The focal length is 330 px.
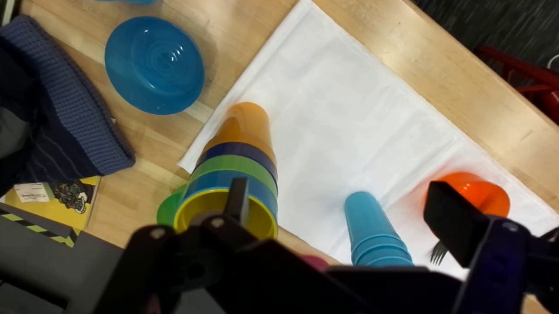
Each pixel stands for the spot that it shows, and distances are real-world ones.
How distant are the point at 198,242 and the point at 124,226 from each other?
542 mm

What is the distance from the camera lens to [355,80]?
44.9 centimetres

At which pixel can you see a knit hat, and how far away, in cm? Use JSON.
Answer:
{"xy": [79, 104], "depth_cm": 43.9}

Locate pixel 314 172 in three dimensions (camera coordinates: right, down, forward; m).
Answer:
(0.056, 0.025, 0.519)

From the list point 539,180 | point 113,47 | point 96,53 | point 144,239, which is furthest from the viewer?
point 539,180

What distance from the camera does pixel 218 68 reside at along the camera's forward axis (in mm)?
443

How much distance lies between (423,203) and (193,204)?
417 millimetres

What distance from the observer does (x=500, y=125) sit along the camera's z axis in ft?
1.58

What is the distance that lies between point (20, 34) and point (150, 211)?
1.018 ft

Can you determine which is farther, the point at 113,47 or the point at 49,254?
the point at 49,254

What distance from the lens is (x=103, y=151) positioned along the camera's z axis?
46.8 centimetres

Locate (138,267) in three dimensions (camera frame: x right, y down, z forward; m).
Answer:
(-0.039, 0.031, 0.090)

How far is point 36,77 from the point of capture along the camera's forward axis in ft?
1.28

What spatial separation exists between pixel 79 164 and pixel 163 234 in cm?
45.8

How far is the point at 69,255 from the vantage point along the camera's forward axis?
7.012 feet

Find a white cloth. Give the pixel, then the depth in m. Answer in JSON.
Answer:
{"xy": [332, 112], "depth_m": 0.471}

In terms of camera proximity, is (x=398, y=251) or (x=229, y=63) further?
(x=229, y=63)

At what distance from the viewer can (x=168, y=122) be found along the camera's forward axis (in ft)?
1.60

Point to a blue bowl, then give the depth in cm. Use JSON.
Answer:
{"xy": [155, 63], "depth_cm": 44.2}

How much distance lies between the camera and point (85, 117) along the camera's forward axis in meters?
0.44
